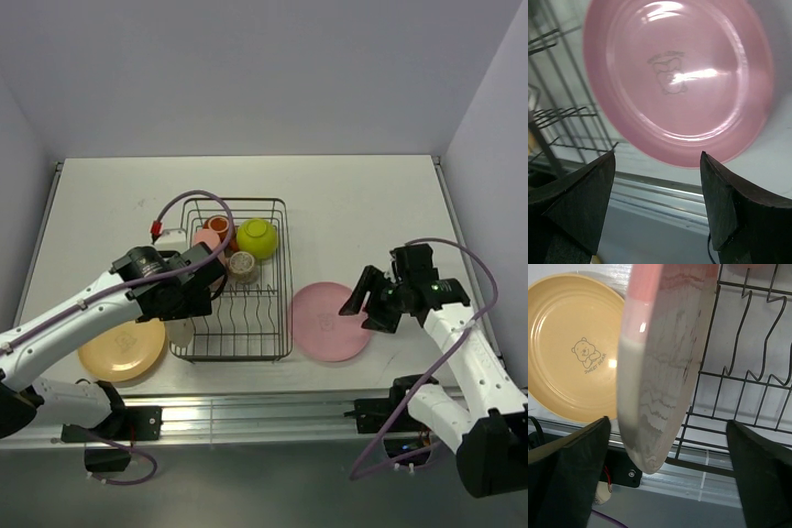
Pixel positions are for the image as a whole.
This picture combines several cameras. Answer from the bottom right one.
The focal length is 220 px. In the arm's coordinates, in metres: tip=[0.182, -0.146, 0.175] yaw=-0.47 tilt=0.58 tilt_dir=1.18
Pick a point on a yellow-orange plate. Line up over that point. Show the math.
Yellow-orange plate: pixel (562, 369)
Where the gripper would land: (679, 374)
Offset right in the picture ~ -0.176 m
Offset up in the picture ~ 0.004 m
Picture right, in the arm's axes = (cos(yaw), sin(yaw)) = (cos(-0.47), sin(-0.47)) = (0.892, -0.453)
Picture up, in the arm's axes = (-sin(yaw), cos(yaw)) = (0.453, 0.892)
Move = offset right * picture right + offset up * picture up = -0.176 * (0.892, -0.453) + 0.004 * (0.453, 0.892) = (-0.155, 0.083) m
New position = tip + move = (0.182, -0.146) + (-0.155, 0.083) = (0.027, -0.063) m
Distance to move = sqrt((-0.155)**2 + 0.083**2) = 0.176 m
Already lined up (within 0.02 m)? 0.176 >= 0.02, so no
